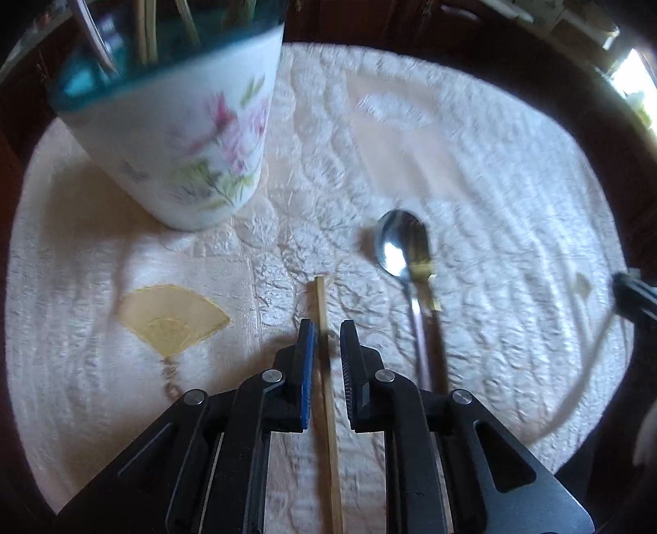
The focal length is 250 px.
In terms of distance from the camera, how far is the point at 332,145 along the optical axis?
0.184 metres

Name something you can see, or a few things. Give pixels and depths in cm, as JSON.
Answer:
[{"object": "steel spoon", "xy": [395, 247], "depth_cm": 15.1}, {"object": "wooden chopstick", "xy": [325, 369], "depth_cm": 12.5}, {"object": "gold fork", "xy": [422, 270], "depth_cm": 15.4}]

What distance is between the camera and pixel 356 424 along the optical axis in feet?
0.219

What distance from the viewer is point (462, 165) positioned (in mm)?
201

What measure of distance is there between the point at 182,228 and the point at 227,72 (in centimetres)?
10.8

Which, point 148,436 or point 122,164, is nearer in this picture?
point 148,436

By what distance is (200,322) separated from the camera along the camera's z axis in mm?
126

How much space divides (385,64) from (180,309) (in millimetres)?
274

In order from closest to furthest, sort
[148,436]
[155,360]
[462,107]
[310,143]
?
[148,436] < [155,360] < [310,143] < [462,107]

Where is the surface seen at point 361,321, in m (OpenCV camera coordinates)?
(0.020, 0.029, 0.137)

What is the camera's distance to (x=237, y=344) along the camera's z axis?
0.125 m

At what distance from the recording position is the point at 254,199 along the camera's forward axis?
16.3 cm

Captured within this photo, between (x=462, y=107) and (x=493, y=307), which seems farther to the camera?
(x=462, y=107)

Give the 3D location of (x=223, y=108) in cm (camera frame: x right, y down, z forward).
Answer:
(-3.9, -6.1, 7.7)

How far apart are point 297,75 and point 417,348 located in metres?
0.233

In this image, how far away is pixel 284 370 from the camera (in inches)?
3.41

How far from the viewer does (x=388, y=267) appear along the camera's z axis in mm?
150

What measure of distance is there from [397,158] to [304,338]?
16.1 cm
